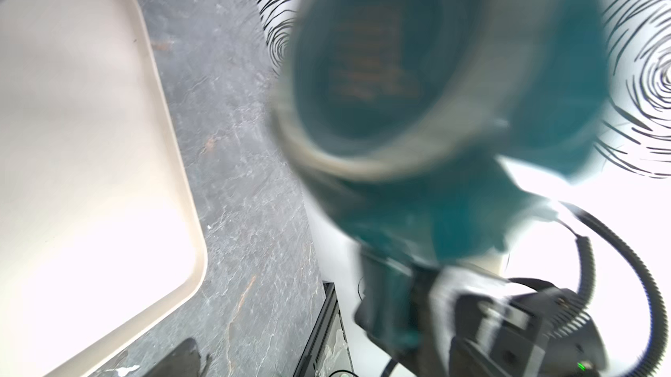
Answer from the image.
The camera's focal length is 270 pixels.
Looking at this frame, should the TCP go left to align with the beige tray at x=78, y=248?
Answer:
yes
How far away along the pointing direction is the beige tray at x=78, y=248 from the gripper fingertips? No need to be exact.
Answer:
3 in
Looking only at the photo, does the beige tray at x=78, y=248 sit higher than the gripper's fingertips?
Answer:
yes
